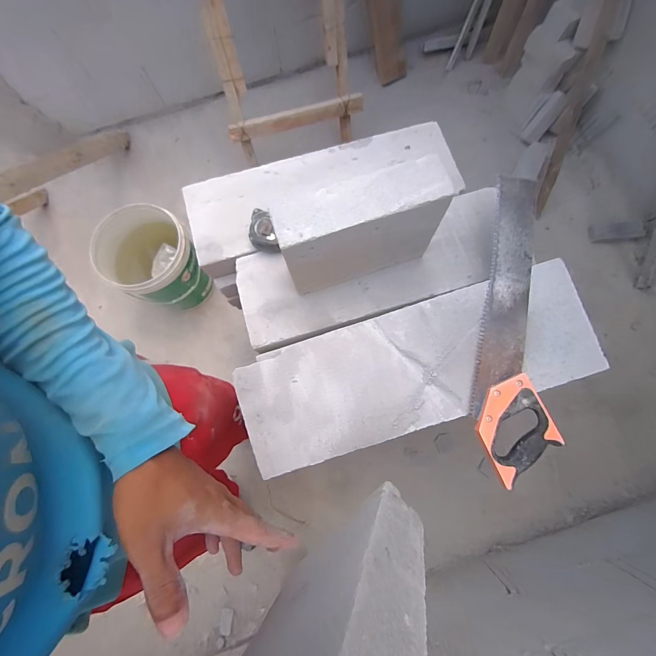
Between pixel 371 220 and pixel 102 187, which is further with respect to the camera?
pixel 102 187

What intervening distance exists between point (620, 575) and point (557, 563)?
15.1cm

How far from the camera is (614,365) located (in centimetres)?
121.5

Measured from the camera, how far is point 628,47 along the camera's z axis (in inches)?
43.61

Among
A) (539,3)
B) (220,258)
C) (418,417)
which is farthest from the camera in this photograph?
(539,3)

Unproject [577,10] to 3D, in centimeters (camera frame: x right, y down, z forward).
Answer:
(87.6, -111.5, 112.2)

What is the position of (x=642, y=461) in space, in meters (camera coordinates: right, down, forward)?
(1.050, 0.446, 1.067)

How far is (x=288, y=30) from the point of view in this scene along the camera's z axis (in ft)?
4.47

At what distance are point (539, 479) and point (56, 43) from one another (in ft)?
7.93

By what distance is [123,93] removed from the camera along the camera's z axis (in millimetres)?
1385

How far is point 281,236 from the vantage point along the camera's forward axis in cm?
45.6

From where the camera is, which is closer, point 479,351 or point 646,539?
point 479,351

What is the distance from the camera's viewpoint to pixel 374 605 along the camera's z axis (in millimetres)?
245

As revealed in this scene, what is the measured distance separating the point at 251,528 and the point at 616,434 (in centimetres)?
137.8

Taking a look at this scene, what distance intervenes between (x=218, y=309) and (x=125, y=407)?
1.15m

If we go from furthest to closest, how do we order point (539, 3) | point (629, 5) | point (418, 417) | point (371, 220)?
point (539, 3)
point (629, 5)
point (418, 417)
point (371, 220)

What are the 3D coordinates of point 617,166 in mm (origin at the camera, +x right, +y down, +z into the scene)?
(1161, -648, 1282)

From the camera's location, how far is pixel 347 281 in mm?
642

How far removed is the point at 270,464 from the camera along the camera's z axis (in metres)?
0.52

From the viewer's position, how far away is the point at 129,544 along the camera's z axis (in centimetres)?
23.0

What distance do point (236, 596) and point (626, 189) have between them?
2135 millimetres

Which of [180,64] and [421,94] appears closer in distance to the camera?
[180,64]

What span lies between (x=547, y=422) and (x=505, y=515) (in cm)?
97.1
